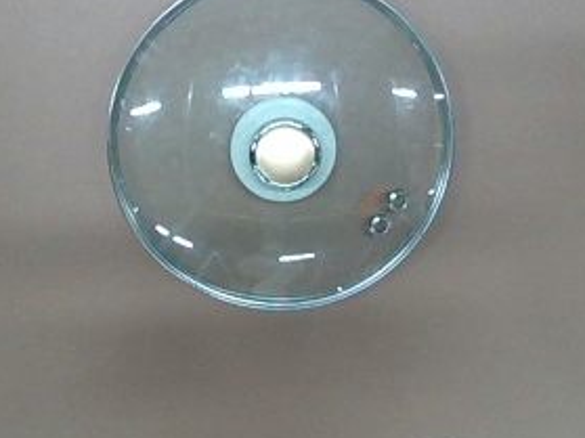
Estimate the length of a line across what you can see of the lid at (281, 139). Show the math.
Actual size ~ 23.7 cm
Edges: (110, 139), (451, 139)
Apparent size = 451 - 110 = 341 px
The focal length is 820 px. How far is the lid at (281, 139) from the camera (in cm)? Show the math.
Depth = focal length * actual size / apparent size = 820 * 23.7 / 341 = 57.0 cm
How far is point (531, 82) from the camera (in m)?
0.558
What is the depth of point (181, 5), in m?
0.551
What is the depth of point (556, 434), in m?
0.593
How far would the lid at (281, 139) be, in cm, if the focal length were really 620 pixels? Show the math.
Depth = focal length * actual size / apparent size = 620 * 23.7 / 341 = 43.1 cm
